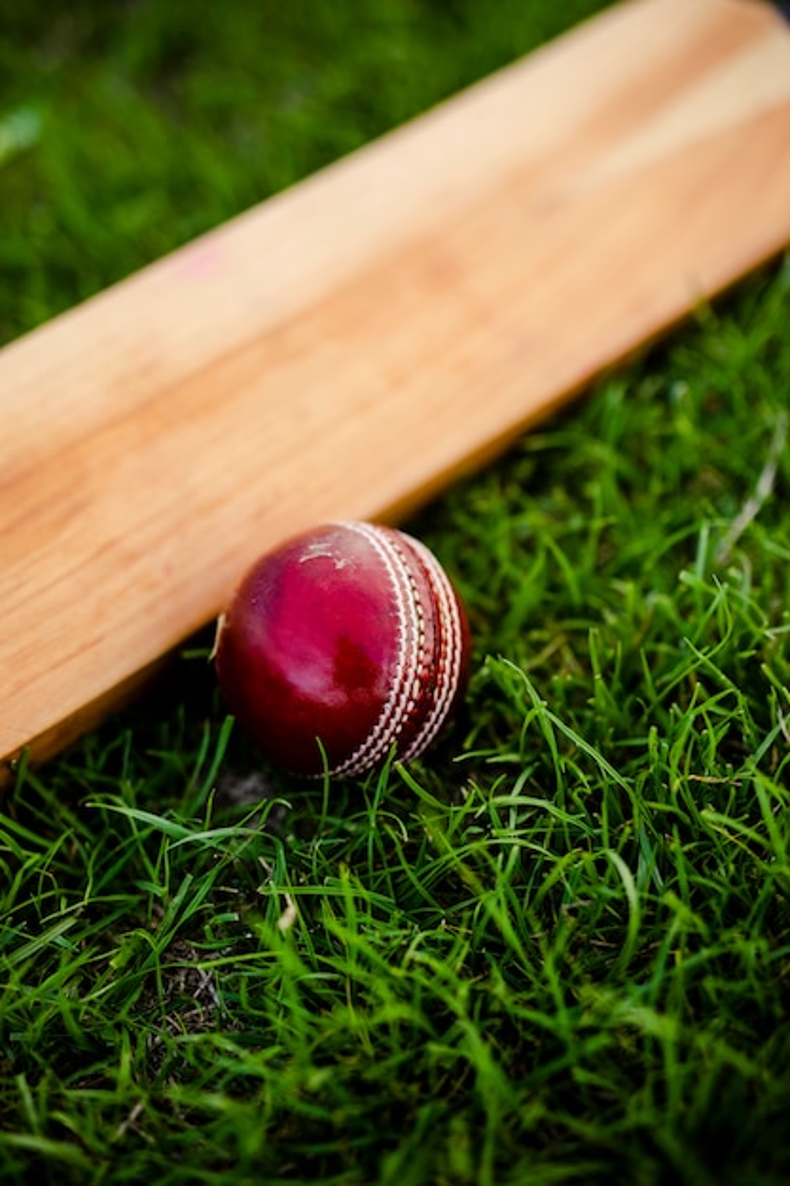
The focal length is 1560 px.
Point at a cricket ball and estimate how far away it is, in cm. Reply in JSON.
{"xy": [343, 650], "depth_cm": 42.4}
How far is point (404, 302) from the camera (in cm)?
53.7
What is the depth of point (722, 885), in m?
0.421
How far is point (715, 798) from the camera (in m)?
0.437
